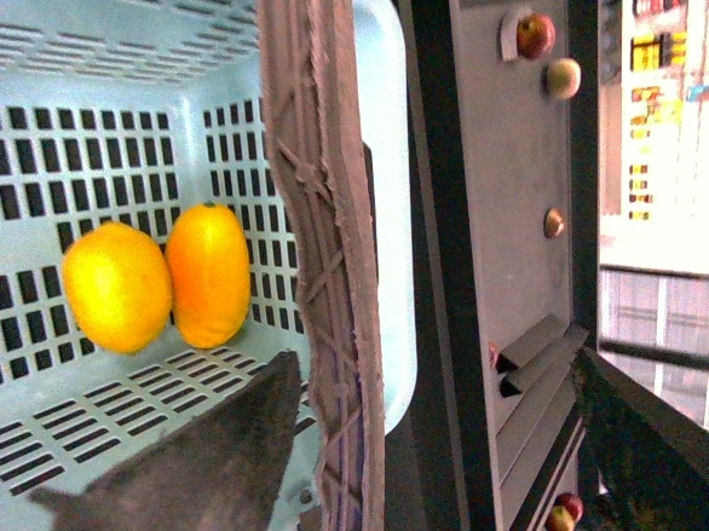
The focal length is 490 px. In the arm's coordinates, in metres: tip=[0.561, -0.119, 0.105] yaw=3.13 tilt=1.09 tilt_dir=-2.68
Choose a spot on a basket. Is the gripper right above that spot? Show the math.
Basket: pixel (130, 105)
Going straight down, the gripper lands at: (380, 355)
Gap right in the picture ≈ 0.127 m (measured in the arm's xy plane; from this camera angle, the point appears left of the landing spot)
Gap up in the picture ≈ 0.103 m
Picture right, in the arm's axes = (cos(yaw), sin(yaw)) = (cos(3.13), sin(3.13)) = (-1.000, 0.012)
Picture up, in the arm's axes = (-sin(yaw), cos(yaw)) = (-0.012, -1.000)
Move = gap right × picture right + gap up × picture up = 0.127 × (-1.000, 0.012) + 0.103 × (-0.012, -1.000) = (-0.128, -0.101) m
New position = tip + move = (0.561, -0.119) + (-0.128, -0.101) = (0.433, -0.220) m
Distance to move = √((-0.128)² + (-0.101)²) = 0.163 m
Lined up (within 0.02 m)? 0.163 ≥ 0.02, so no
